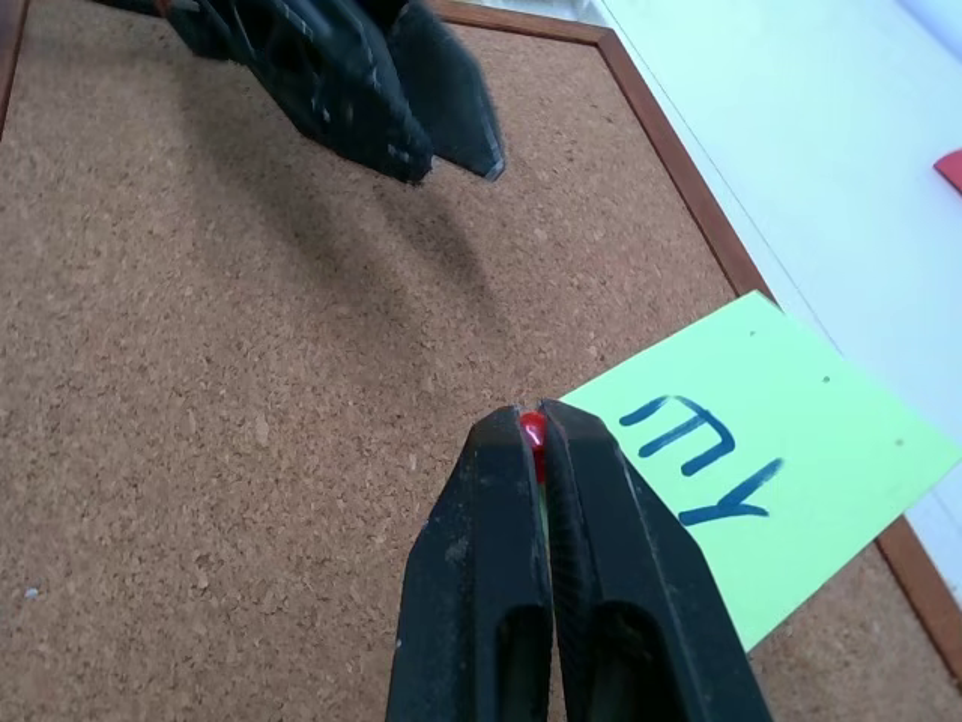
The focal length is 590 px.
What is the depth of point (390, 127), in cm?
13.4
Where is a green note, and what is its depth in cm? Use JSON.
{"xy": [776, 450], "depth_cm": 11.5}
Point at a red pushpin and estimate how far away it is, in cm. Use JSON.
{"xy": [532, 420], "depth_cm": 9.8}
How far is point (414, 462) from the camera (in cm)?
16.3
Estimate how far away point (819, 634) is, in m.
0.17
